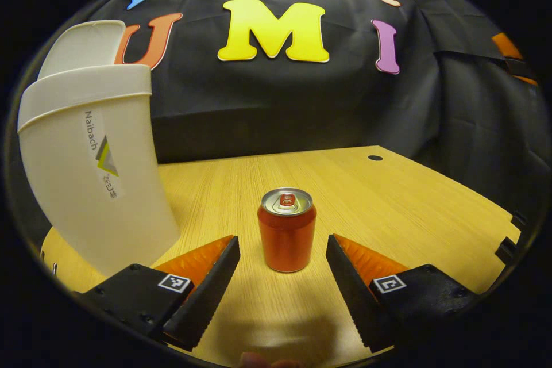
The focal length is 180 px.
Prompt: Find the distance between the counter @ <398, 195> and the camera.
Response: Looks like 35.1 cm.

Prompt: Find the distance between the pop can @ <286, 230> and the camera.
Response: Looks like 16.0 cm.

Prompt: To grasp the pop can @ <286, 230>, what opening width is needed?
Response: I'd put it at 5.4 cm.

